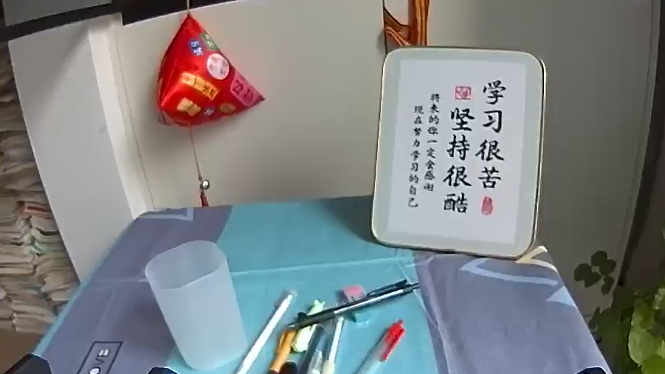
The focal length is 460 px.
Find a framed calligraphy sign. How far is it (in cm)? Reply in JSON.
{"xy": [460, 152], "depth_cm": 50.7}
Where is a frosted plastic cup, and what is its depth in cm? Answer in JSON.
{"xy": [196, 307], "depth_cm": 35.0}
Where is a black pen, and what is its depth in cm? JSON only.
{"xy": [357, 303], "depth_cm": 42.8}
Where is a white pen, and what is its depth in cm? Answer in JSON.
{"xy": [259, 345], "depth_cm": 40.3}
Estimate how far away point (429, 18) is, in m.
0.720
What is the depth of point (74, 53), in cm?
66.7
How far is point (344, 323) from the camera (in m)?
0.432
